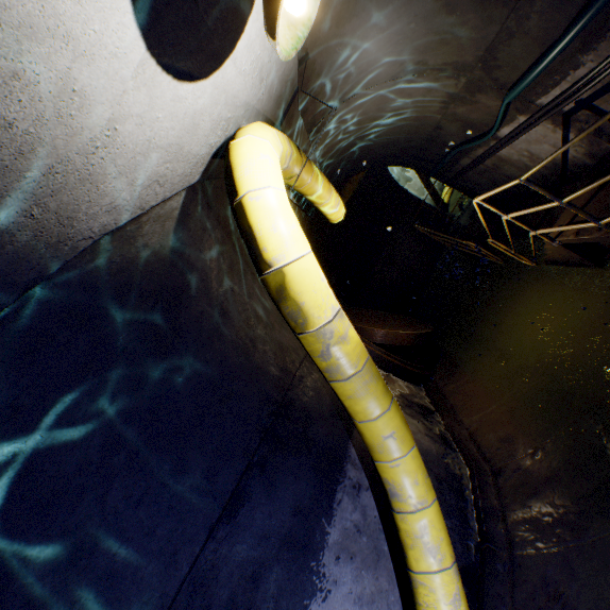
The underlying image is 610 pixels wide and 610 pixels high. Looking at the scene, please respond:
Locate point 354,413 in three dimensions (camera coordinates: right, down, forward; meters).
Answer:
(0.41, 0.90, 2.80)

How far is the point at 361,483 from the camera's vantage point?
11.4 ft

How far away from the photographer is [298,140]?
4466mm

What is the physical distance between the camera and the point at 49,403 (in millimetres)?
2173

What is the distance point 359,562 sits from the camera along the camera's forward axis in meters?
3.05

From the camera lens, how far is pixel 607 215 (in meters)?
4.01

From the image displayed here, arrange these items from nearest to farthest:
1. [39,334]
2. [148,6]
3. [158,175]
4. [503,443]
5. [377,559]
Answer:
[148,6]
[39,334]
[158,175]
[377,559]
[503,443]

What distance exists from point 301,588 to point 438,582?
1113 mm

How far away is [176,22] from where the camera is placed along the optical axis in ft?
5.67

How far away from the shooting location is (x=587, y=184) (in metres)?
4.81

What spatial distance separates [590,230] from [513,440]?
9.32ft

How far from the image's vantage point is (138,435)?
8.68 ft

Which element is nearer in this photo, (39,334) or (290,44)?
(290,44)

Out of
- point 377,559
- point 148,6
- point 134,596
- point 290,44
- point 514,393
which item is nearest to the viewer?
point 148,6

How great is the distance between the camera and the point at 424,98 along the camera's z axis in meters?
5.46

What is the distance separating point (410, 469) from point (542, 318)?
4491 millimetres

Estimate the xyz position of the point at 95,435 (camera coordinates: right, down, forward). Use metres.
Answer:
(-1.48, 0.92, 2.42)

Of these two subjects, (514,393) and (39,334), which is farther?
(514,393)

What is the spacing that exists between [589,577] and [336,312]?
127 inches

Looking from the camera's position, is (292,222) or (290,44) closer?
(290,44)

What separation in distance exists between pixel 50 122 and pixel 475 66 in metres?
5.00

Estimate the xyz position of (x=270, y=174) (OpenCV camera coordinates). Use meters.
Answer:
(-0.24, -0.90, 2.36)

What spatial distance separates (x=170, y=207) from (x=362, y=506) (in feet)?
10.7
